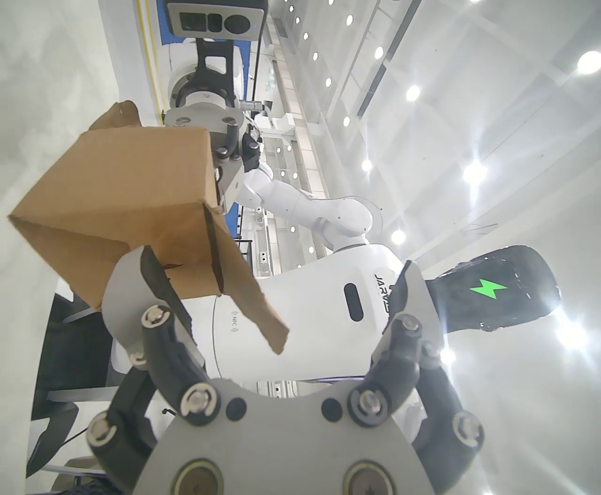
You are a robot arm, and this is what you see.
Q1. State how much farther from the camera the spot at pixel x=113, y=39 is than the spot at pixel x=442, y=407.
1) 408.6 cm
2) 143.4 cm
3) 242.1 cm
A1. 2

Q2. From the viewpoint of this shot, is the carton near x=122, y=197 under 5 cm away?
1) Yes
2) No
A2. 2

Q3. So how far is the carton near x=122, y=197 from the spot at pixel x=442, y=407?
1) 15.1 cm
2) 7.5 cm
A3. 1

